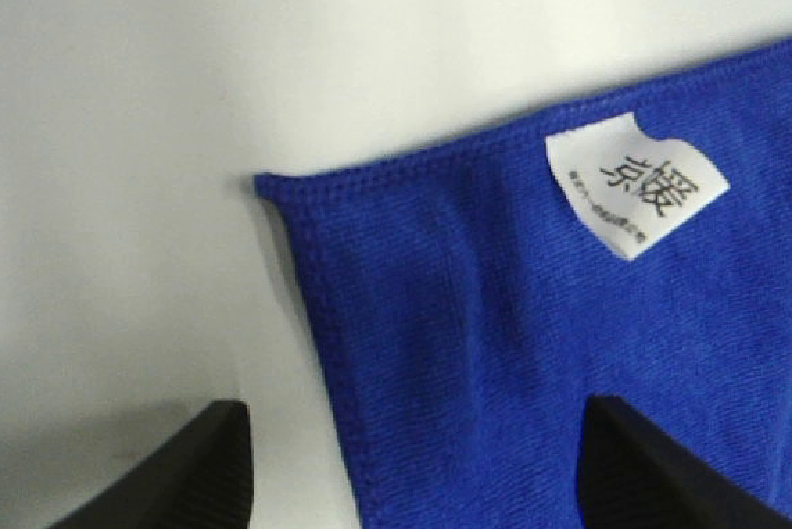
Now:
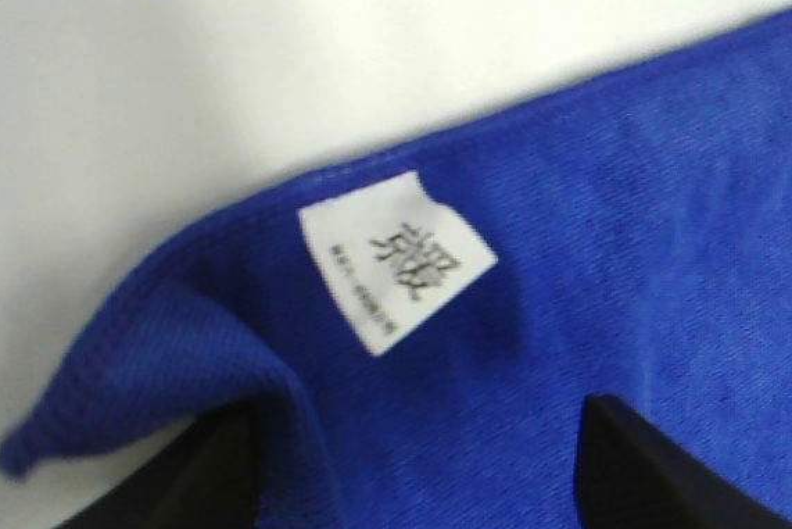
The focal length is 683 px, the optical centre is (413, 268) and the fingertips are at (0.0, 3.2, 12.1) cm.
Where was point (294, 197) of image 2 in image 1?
[543, 126]
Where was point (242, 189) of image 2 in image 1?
[497, 118]
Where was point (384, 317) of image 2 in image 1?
[634, 228]
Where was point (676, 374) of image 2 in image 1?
out of view
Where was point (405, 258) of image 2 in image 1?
[644, 182]
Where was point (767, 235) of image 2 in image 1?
out of view
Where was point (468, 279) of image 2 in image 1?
[705, 201]
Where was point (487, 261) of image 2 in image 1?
[721, 187]
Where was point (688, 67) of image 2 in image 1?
out of view
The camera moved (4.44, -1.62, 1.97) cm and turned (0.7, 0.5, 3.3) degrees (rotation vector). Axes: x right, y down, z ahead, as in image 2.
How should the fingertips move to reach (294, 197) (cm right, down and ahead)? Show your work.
Match in image 1: (543, 126)
Lens distortion: small
Without the rotation = (543, 126) rotated by (-0.7, -0.5, -3.3) degrees = (528, 128)
Shift in x = 528 − 294 = 234 px
Pixels from centre = 528 − 413 = 115 px
Depth = (focal length × move right − pixels from centre × move ahead) / shift = (683 × 4.44 − 115 × 1.97) / 234 = (3032.52 − 226.55) / 234 = 2805.97 / 234 = 12.0 cm
Right of the camera = (x − centre x) × depth / focal length = (294 − 413) × 12.0 / 683 = -2.1 cm
Down from the camera = (y − centre y) × depth / focal length = (197 − 268) × 12.0 / 683 = -1.2 cm
Offset = (right, down, depth) − fingertips = (-2.1, -1.2, 12.0) − (0.0, 3.2, 12.1) = (-2.1, -4.4, -0.1) cm
Between the fingers? no
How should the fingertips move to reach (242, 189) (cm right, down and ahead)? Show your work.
Match in image 1: (497, 118)
Lens distortion: small
Without the rotation = (497, 118) rotated by (-0.7, -0.5, -3.3) degrees = (482, 122)
Shift in x = 482 − 242 = 240 px
Pixels from centre = 482 − 413 = 69 px
Depth = (focal length × move right − pixels from centre × move ahead) / shift = (683 × 4.44 − 69 × 1.97) / 240 = (3032.52 − 135.93) / 240 = 2896.59 / 240 = 12.1 cm
Right of the camera = (x − centre x) × depth / focal length = (242 − 413) × 12.1 / 683 = -3.0 cm
Down from the camera = (y − centre y) × depth / focal length = (189 − 268) × 12.1 / 683 = -1.4 cm
Offset = (right, down, depth) − fingertips = (-3.0, -1.4, 12.1) − (0.0, 3.2, 12.1) = (-3.0, -4.6, 0.0) cm
Between the fingers? no
